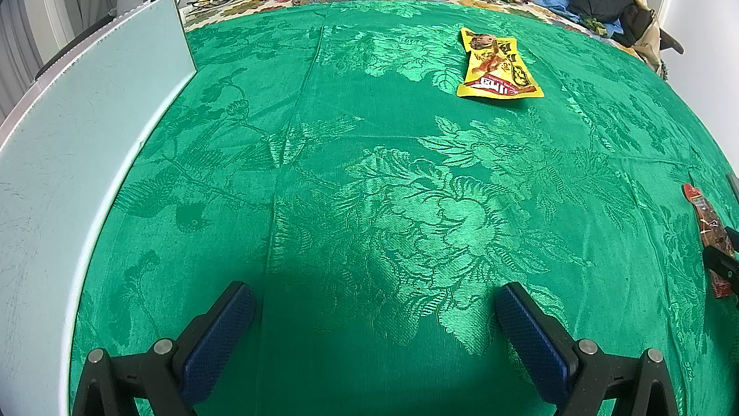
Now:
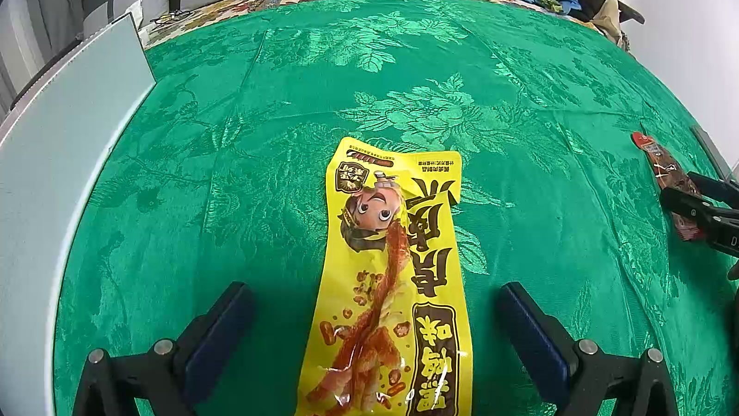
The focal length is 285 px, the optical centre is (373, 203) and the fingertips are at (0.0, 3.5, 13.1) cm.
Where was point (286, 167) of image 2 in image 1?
[367, 202]
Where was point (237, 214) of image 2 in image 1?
[310, 256]
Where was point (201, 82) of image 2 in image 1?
[251, 77]
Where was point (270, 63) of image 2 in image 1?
[332, 66]
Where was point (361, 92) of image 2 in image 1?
[442, 118]
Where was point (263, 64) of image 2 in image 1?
[325, 67]
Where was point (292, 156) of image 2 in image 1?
[373, 188]
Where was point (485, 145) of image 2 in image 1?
[567, 195]
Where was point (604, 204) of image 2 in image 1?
[661, 264]
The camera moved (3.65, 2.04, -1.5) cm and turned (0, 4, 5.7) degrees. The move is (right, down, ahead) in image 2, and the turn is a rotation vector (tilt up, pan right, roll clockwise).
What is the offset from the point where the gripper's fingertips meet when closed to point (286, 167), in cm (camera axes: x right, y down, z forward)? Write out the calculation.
In image 1: (367, 202)
Lens distortion: small
Corrected for the turn = (367, 202) rotated by (0, -4, -5.7) degrees = (347, 204)
Shift in x = 347 - 286 = 61 px
Pixels from centre = 347 - 373 = -26 px
Depth = (focal length * move right - pixels from centre * move ahead) / shift = (285 * 3.65 - (-26) * (-1.5)) / 61 = (1040.25 - 39) / 61 = 1001.25 / 61 = 16.4 cm
Right of the camera: about -5.2 cm
Down from the camera: about -2.1 cm
From the fingertips = (right, down, depth) - fingertips = (-5.2, -2.1, 16.4) - (0.0, 3.5, 13.1) = (-5.2, -5.6, 3.3) cm
Between the fingers? no
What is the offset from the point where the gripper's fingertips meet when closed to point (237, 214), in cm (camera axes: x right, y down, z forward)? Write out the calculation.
In image 1: (310, 256)
Lens distortion: too large to triangulate
Depth by eye: about 13.6 cm
Right of the camera: about -7.1 cm
Down from the camera: about 0.6 cm
From the fingertips = (right, down, depth) - fingertips = (-7.1, 0.6, 13.6) - (0.0, 3.5, 13.1) = (-7.1, -2.9, 0.5) cm
Between the fingers? no
